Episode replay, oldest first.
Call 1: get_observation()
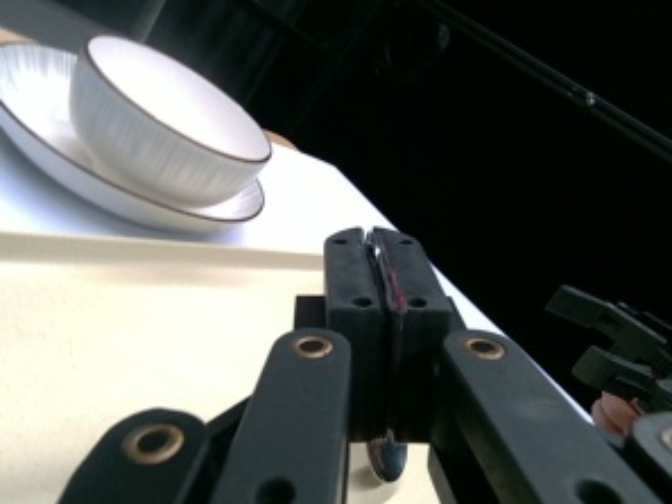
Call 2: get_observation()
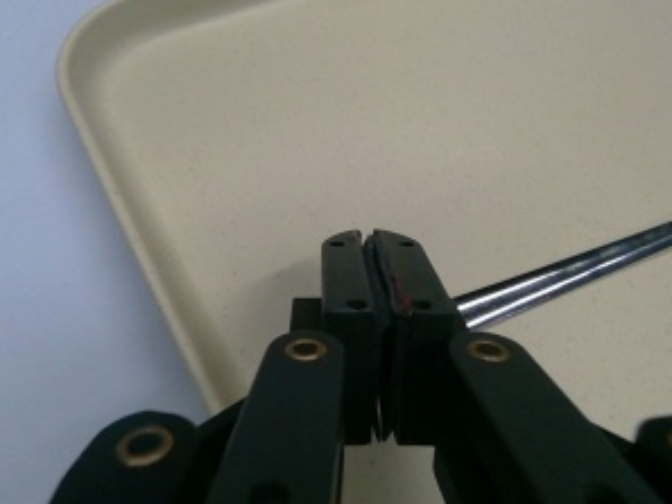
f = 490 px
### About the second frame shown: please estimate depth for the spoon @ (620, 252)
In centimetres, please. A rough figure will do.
14 centimetres

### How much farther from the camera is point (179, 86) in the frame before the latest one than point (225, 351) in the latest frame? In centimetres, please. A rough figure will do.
21 centimetres

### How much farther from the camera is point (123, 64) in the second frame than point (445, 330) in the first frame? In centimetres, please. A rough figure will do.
7 centimetres

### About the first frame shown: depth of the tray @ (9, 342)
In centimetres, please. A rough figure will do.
17 centimetres

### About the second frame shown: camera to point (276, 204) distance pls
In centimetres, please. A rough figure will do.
13 centimetres

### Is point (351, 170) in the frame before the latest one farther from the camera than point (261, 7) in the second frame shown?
Yes

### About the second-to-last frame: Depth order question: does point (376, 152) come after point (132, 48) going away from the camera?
Yes

